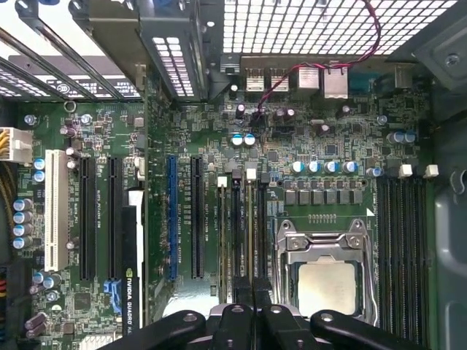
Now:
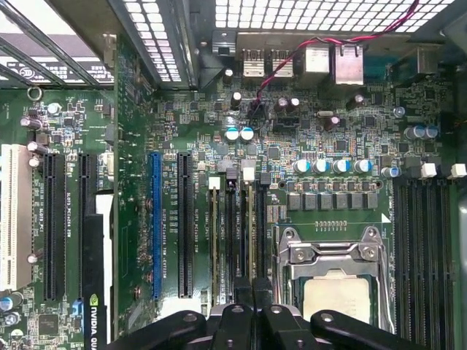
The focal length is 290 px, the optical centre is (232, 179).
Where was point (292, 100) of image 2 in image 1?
[288, 111]
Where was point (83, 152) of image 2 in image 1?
[111, 155]
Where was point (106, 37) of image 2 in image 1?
[137, 66]
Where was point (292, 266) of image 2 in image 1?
[289, 253]
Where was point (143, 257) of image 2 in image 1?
[164, 242]
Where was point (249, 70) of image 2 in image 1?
[251, 86]
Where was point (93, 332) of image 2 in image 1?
[129, 297]
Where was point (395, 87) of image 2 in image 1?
[378, 98]
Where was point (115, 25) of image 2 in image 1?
[145, 56]
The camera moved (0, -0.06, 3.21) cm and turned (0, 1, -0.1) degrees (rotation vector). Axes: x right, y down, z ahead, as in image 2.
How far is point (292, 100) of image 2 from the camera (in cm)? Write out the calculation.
In image 1: (288, 111)
Lens distortion: small
Corrected for the turn = (288, 111) rotated by (0, -1, 0.1) degrees = (283, 111)
Disparity in y = 111 - 100 = 11 px
Pixels from centre = 111 - 179 = -68 px
Depth = (focal length * move down - pixels from centre * move ahead) / disparity = (290 * (-0.06) - (-68) * 3.21) / 11 = (-17.4 - (-218.28)) / 11 = 200.88 / 11 = 18.3 cm
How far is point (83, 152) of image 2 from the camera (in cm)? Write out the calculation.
In image 1: (111, 155)
Lens distortion: small
Corrected for the turn = (111, 155) rotated by (0, -1, 0.1) degrees = (105, 155)
Disparity in x = 105 - 83 = 22 px
Pixels from centre = 105 - 232 = -127 px
Depth = (focal length * move right - pixels from centre * move ahead) / disparity = (290 * 0 - (-127) * 3.21) / 22 = (0 - (-407.67)) / 22 = 407.67 / 22 = 18.5 cm
